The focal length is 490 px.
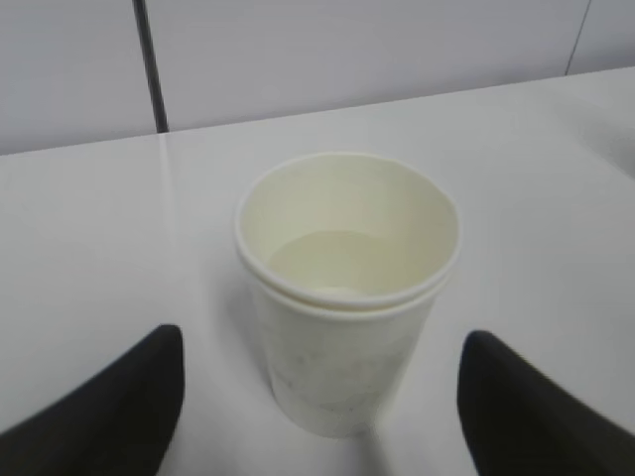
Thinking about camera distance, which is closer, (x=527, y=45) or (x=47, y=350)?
(x=47, y=350)

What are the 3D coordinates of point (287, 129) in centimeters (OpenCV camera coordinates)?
(-2.4, -7.4, 38.9)

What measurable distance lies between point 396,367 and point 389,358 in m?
0.014

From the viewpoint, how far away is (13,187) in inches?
12.66

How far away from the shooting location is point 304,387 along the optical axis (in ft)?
0.576

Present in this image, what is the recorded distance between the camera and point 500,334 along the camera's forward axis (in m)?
0.237

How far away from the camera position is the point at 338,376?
16.3 centimetres

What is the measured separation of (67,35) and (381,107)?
0.239 m

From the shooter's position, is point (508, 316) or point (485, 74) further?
point (485, 74)

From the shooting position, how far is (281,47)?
0.371 m

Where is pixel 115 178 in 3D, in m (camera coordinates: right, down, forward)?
(-0.138, -0.030, 0.334)

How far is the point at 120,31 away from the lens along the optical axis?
326mm

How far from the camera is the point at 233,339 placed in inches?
9.18

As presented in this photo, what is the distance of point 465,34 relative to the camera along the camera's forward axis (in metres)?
0.426

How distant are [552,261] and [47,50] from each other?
13.36 inches

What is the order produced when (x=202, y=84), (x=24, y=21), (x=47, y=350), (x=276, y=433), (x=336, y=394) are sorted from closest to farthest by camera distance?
(x=336, y=394), (x=276, y=433), (x=47, y=350), (x=24, y=21), (x=202, y=84)

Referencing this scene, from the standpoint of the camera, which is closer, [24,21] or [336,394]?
[336,394]

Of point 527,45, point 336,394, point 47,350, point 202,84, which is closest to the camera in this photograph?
point 336,394

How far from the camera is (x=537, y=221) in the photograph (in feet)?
1.010

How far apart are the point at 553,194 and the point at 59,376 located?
0.307 metres

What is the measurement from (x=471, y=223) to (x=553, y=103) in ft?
0.668

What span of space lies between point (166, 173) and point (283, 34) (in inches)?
5.32

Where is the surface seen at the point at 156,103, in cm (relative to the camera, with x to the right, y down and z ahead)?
(-12.0, -8.8, 36.4)
